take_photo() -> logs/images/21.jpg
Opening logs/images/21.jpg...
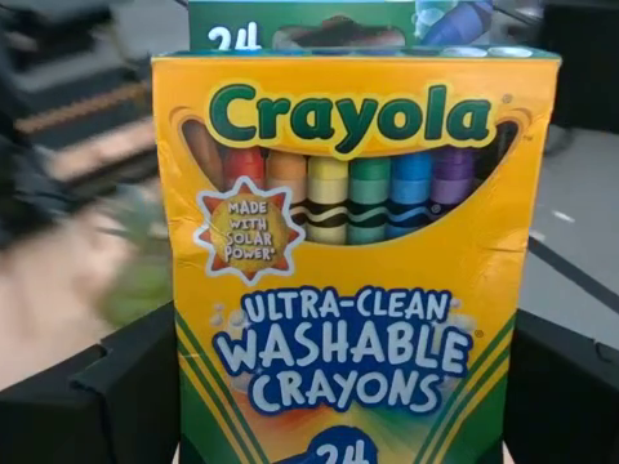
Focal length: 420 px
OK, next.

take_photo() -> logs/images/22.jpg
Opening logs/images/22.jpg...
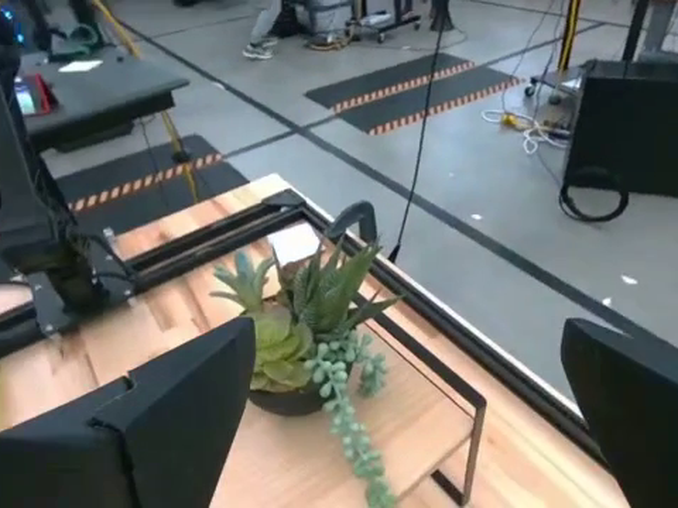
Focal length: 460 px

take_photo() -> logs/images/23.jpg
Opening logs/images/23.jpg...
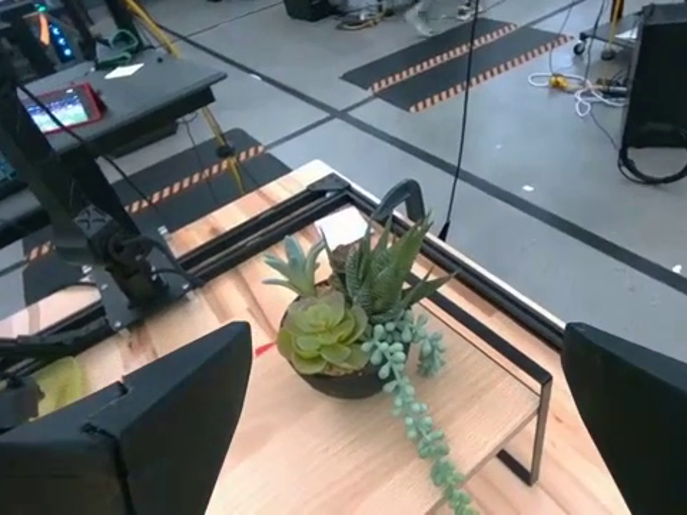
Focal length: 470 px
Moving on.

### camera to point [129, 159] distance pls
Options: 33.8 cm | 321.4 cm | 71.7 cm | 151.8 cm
321.4 cm

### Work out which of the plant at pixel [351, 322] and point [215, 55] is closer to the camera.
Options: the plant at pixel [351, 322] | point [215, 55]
the plant at pixel [351, 322]

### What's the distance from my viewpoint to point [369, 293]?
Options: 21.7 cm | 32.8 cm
32.8 cm

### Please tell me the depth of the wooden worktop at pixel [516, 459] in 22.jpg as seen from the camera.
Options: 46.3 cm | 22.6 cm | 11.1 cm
46.3 cm

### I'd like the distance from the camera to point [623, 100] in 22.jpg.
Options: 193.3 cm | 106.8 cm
193.3 cm

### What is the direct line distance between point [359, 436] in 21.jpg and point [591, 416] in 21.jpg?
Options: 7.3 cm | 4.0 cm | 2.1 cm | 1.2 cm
4.0 cm

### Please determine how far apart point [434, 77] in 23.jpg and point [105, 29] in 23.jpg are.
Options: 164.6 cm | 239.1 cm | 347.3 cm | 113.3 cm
239.1 cm

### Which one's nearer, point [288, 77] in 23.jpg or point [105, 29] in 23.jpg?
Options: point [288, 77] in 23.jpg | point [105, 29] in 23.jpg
point [105, 29] in 23.jpg

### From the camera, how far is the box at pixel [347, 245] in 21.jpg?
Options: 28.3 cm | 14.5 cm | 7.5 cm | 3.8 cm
7.5 cm

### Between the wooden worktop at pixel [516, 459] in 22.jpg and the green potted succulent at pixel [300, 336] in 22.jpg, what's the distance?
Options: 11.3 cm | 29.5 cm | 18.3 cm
29.5 cm

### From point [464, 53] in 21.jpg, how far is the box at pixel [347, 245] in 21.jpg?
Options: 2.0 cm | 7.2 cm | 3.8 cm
3.8 cm

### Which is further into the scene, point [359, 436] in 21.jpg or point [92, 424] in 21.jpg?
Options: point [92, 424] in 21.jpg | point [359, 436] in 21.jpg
point [359, 436] in 21.jpg

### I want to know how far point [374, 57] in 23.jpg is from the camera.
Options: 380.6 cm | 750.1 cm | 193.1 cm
380.6 cm

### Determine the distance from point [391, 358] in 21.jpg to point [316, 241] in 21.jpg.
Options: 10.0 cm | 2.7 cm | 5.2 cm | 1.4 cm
2.7 cm

